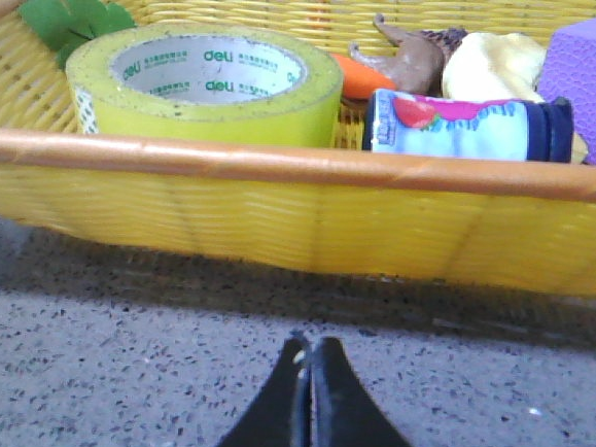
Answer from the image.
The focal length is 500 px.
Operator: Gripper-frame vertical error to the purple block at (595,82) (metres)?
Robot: Up by 0.054 m
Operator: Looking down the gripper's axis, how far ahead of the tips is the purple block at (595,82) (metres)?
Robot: ~0.155 m
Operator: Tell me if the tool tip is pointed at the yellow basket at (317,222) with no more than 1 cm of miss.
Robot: No
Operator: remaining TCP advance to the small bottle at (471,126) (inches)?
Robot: ~4.0 in
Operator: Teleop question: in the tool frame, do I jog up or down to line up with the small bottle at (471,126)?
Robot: Up
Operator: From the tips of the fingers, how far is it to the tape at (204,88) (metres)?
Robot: ~0.184 m
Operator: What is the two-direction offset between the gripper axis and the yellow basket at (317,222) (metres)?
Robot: Right by 0.002 m, then up by 0.022 m
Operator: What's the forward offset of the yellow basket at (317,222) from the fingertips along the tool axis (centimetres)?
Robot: ~4.4 cm
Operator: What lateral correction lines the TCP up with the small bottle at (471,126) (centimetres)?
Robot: Right by 6.4 cm
